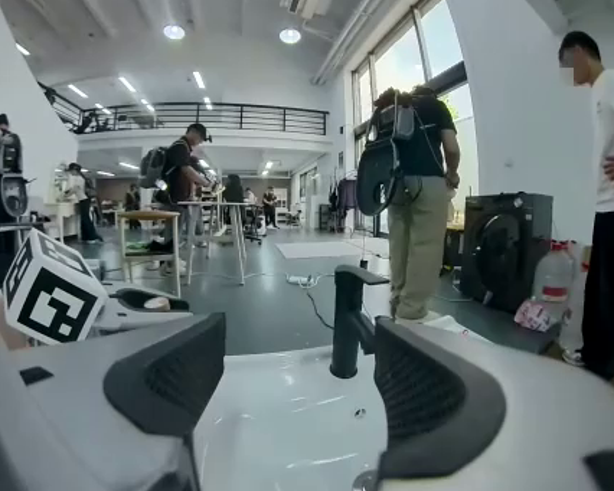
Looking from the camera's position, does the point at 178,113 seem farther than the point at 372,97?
Yes

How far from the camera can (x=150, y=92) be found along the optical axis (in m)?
4.761

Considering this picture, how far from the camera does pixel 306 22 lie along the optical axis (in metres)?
3.567

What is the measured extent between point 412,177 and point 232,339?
1.391 metres

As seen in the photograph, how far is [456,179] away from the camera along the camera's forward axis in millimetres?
1161

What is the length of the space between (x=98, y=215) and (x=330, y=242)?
6575 millimetres

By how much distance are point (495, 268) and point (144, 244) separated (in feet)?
7.971

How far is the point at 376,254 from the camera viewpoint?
3.235 metres

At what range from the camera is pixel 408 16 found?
2.593 metres

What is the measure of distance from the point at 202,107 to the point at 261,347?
653.9 cm

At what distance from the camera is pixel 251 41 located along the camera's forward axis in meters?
4.639

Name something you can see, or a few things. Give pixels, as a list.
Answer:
- white basin [267, 441]

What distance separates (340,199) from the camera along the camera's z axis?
5.088 meters

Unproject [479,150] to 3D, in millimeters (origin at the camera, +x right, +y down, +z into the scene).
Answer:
(2042, -1029, 2020)

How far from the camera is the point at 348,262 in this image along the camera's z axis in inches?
111.12

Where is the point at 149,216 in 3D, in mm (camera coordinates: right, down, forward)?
(-994, -152, 1177)

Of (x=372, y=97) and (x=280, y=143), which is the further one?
(x=280, y=143)

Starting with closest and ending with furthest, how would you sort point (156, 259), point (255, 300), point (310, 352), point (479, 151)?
point (310, 352), point (156, 259), point (255, 300), point (479, 151)
